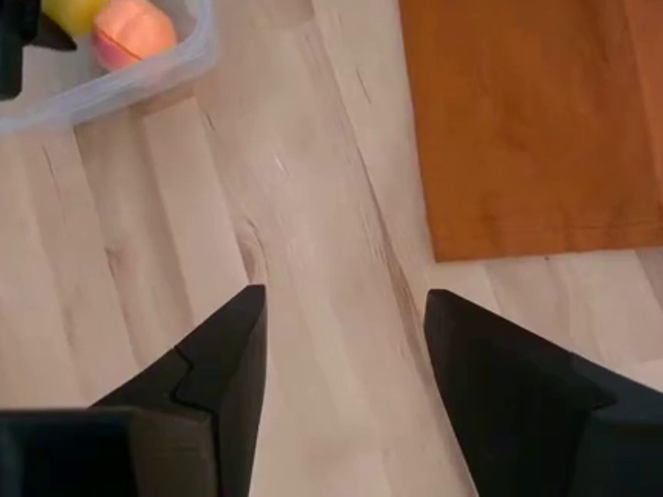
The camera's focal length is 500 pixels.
**Question:** Side offset from my fingertips to the orange cloth @ <597, 60>? Tell me briefly.
**Answer:** I'd say 16.1 cm right.

**Question:** Gripper frame: the orange cloth @ <597, 60>'s up/down offset from the tool axis? Tell me briefly.
**Answer:** Roughly 4.5 cm up.

**Question:** Along the tool's pointing axis, how far past the tip is the orange cloth @ <597, 60>? Tell me briefly.
**Answer:** Around 19.7 cm forward.

